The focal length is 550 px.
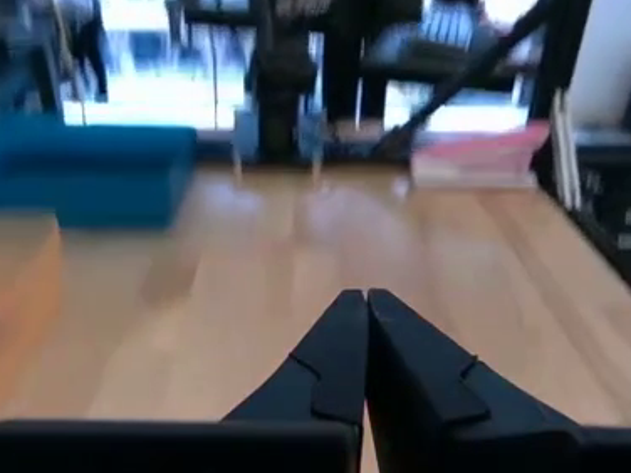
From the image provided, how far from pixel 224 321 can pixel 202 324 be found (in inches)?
0.73

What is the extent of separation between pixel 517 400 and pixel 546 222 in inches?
25.01

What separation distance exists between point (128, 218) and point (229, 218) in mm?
111

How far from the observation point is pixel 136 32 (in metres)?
2.935

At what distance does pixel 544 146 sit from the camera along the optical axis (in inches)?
29.00

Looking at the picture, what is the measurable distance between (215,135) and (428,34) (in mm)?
583

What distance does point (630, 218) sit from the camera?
0.814 m

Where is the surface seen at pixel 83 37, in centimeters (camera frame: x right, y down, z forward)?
(-105.7, -90.5, 243.7)

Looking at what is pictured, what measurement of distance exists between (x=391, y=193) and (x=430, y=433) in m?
0.648

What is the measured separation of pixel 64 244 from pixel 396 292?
0.347 meters

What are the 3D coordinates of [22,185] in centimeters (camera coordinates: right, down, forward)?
(-30.2, -5.3, 55.6)

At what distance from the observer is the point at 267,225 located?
0.615 meters

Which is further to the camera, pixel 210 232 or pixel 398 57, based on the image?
pixel 398 57

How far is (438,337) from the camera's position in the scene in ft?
0.270

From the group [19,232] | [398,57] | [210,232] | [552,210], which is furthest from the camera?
[398,57]

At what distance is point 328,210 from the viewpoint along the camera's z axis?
652 millimetres

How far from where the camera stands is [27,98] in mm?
2134

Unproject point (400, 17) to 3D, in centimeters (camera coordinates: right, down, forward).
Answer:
(6.3, -16.3, 39.9)

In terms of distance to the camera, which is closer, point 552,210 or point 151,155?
point 552,210

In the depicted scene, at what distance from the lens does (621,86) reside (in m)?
3.308

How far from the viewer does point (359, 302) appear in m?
0.098

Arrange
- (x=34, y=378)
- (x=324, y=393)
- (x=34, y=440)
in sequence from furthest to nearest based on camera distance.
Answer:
(x=34, y=378)
(x=324, y=393)
(x=34, y=440)

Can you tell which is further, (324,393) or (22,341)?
(22,341)
